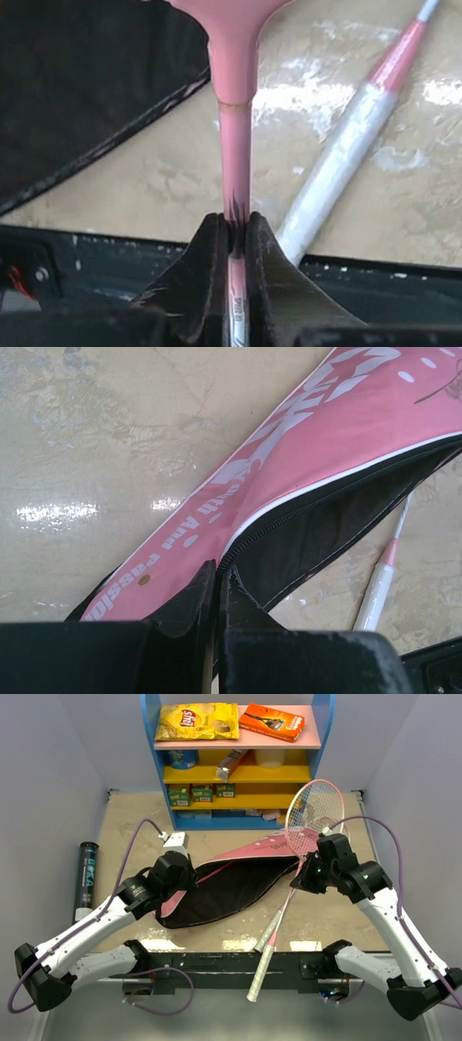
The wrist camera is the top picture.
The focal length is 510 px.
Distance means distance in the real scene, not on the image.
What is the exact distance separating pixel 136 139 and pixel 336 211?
182 millimetres

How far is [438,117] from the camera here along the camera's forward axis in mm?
314

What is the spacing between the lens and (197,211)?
0.44 metres

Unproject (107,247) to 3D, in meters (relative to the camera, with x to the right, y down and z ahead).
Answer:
(-0.122, 0.074, 0.509)

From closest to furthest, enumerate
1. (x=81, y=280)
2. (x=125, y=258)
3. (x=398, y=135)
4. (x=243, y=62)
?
(x=243, y=62)
(x=398, y=135)
(x=125, y=258)
(x=81, y=280)

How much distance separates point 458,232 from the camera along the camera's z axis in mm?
337

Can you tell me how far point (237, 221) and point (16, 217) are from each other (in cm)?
49.6

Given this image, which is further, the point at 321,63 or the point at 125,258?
the point at 125,258

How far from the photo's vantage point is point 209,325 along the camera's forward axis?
0.238 ft

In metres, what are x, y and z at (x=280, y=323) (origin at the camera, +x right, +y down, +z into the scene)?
(0.007, 0.022, 0.074)

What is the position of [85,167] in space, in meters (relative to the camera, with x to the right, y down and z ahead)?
(-0.127, -0.005, 0.445)

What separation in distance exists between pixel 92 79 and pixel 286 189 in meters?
0.17

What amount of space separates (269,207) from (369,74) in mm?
138

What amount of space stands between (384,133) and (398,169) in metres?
0.03

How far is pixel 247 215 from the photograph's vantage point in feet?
0.44

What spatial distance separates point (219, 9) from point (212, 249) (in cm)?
5.2

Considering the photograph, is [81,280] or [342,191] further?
[81,280]

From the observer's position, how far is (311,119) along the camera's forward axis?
0.36 metres

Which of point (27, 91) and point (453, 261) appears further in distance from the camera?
point (27, 91)

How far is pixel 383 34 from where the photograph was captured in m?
0.31

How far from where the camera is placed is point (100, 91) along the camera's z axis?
394 mm

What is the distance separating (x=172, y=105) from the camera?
401 millimetres

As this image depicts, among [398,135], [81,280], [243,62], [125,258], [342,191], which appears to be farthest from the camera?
[81,280]
